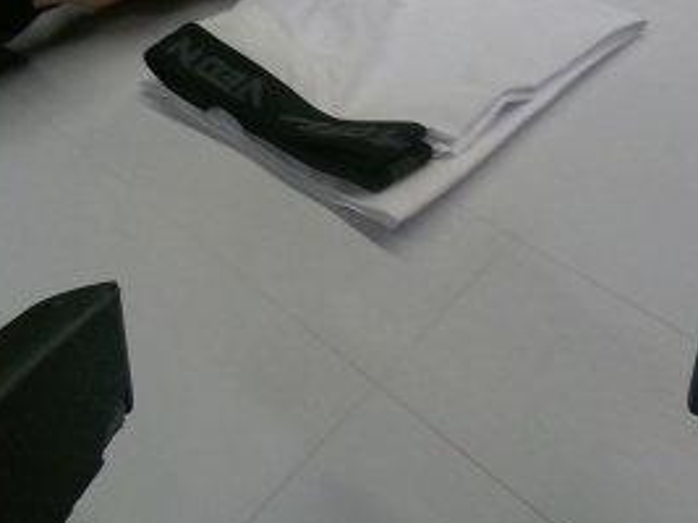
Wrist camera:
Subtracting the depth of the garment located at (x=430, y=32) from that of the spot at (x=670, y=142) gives -6 cm.
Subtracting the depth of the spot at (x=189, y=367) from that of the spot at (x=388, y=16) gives 12 cm.
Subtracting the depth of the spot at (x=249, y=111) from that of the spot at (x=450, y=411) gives -7 cm.
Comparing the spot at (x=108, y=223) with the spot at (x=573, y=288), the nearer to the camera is the spot at (x=573, y=288).
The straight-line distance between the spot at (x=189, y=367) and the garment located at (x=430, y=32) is 24 cm.
